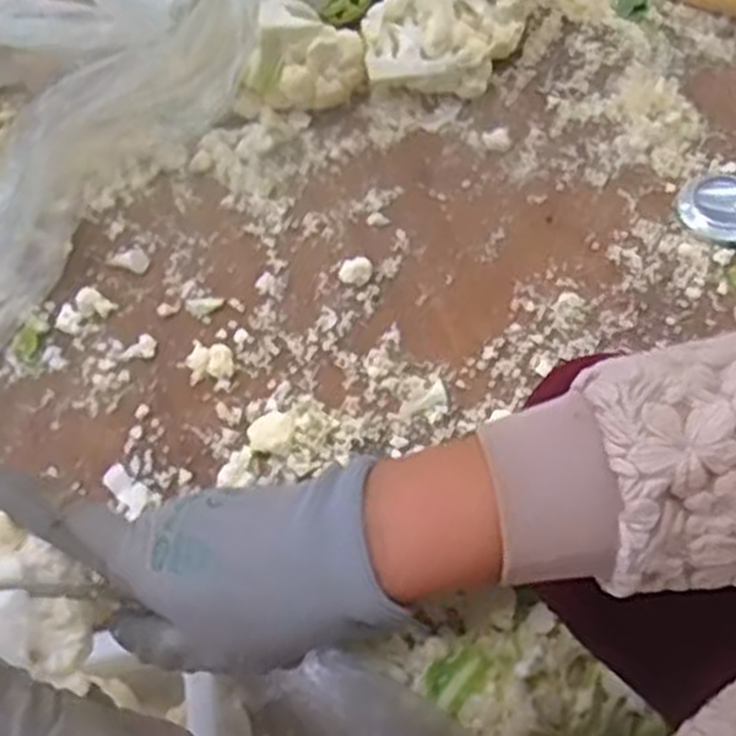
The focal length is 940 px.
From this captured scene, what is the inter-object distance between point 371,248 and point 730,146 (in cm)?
26.4

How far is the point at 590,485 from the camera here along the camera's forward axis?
33.0 cm

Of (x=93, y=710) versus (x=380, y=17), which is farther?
(x=380, y=17)

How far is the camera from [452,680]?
2.114 ft

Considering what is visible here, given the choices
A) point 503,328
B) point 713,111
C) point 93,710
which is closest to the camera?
point 93,710

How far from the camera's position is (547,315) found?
595 mm

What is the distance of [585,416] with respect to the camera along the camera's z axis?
0.34 metres

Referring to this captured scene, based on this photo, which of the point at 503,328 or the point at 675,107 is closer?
the point at 503,328

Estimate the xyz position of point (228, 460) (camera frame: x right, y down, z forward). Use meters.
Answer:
(-0.080, 0.054, 0.560)

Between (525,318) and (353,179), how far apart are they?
165 millimetres

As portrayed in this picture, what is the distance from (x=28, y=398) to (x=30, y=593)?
0.28m

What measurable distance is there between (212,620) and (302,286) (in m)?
0.33

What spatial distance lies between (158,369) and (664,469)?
1.233 ft

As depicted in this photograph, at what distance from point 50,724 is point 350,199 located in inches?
16.87

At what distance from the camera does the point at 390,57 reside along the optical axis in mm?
669

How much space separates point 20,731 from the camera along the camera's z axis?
0.31 m

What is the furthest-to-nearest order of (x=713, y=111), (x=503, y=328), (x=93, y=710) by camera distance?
(x=713, y=111), (x=503, y=328), (x=93, y=710)

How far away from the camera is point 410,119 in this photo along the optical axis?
68.9cm

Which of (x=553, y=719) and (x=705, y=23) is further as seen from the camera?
(x=705, y=23)

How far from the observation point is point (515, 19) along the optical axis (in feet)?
2.27

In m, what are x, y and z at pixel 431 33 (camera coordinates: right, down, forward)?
(0.045, -0.234, 0.667)

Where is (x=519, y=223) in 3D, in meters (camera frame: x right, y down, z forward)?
(0.103, -0.098, 0.636)

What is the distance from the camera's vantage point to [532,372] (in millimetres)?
574
